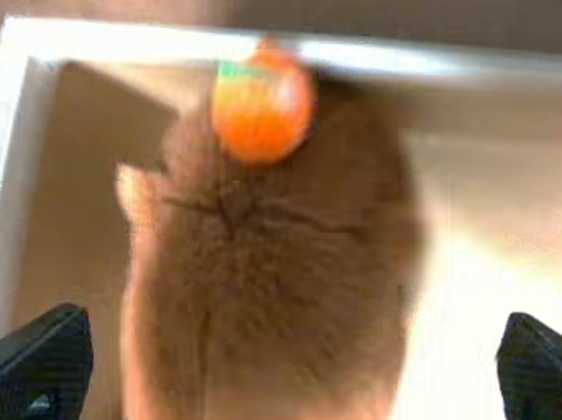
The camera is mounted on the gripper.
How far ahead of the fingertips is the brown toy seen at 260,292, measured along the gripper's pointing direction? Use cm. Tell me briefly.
About 1.7 centimeters along the axis.

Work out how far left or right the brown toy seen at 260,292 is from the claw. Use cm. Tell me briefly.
Looks like 0.6 centimeters to the left.

